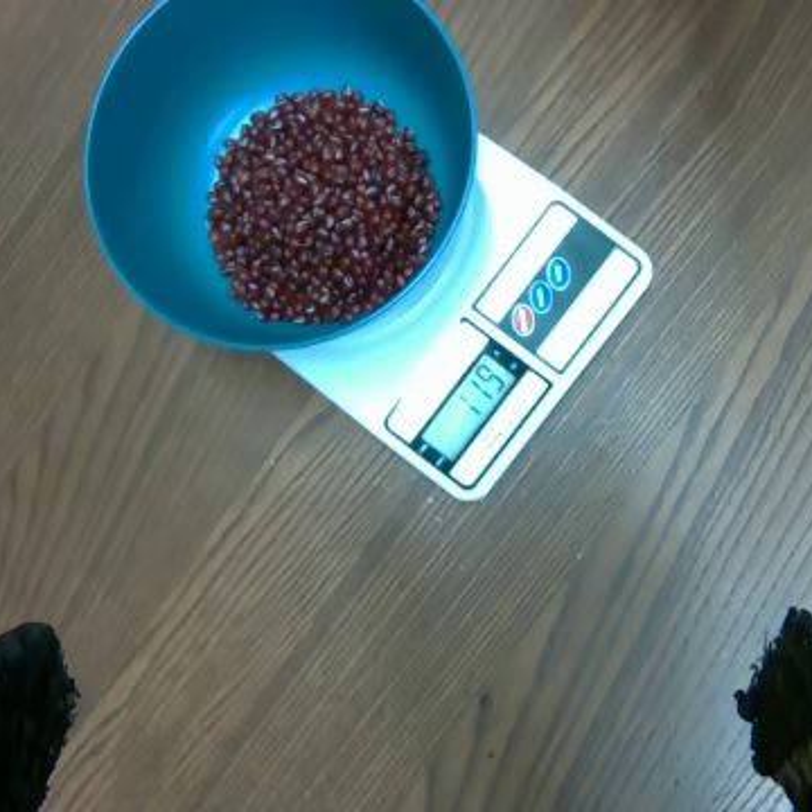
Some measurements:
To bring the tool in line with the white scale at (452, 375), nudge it right.
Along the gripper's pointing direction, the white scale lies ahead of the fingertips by 26.3 cm.
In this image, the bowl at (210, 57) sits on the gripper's left.
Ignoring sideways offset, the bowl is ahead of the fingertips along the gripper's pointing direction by 30.2 cm.
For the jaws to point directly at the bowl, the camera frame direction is up.
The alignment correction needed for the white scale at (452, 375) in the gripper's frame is 1.2 cm to the right and 7.4 cm down.
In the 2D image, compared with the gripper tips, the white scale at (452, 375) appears higher.
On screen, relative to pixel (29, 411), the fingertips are lower.
